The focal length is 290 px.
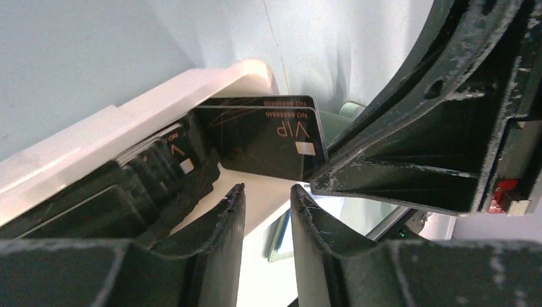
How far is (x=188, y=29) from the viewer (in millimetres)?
173

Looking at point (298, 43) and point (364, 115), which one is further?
point (298, 43)

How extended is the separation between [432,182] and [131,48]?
0.176 metres

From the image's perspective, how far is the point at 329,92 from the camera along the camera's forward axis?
27.1 centimetres

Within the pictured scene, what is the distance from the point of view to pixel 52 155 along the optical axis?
11.8 centimetres

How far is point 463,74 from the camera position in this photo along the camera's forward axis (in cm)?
10.7

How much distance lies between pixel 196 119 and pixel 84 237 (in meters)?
0.088

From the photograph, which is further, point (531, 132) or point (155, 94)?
point (155, 94)

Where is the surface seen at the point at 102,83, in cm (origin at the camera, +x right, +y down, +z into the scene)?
(-9.1, -3.8, 15.3)

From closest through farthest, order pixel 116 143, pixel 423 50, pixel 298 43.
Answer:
1. pixel 116 143
2. pixel 423 50
3. pixel 298 43

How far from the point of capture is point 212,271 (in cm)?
6.6

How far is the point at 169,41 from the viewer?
0.550 feet

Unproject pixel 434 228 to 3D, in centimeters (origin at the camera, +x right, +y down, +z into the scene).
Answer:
(35.9, 16.4, 62.3)

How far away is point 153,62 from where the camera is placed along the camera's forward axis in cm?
16.6

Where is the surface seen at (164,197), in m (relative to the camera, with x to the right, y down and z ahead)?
(-0.062, 0.025, 0.166)

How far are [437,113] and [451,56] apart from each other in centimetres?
2.5

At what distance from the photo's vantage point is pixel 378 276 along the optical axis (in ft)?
0.129

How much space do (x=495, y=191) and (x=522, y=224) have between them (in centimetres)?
65.7

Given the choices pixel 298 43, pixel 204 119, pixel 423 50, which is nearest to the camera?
pixel 423 50

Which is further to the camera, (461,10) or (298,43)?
(298,43)

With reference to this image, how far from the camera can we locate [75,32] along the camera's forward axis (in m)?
0.139

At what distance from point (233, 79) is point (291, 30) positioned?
113mm

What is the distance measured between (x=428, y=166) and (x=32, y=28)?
0.650ft
